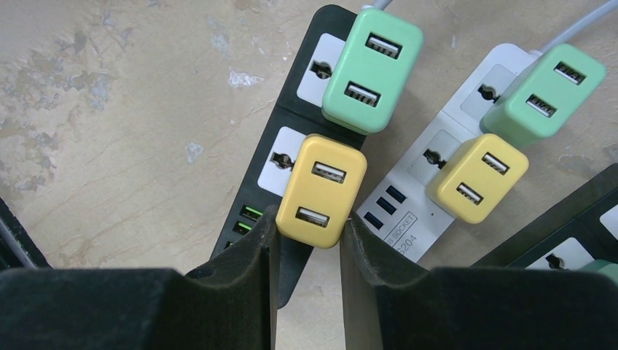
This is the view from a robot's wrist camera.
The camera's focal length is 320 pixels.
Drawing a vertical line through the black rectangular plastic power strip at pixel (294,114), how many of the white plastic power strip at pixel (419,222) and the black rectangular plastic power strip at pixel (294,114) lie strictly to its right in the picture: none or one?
one
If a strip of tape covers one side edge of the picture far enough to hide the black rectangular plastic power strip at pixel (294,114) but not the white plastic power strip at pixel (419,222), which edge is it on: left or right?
left
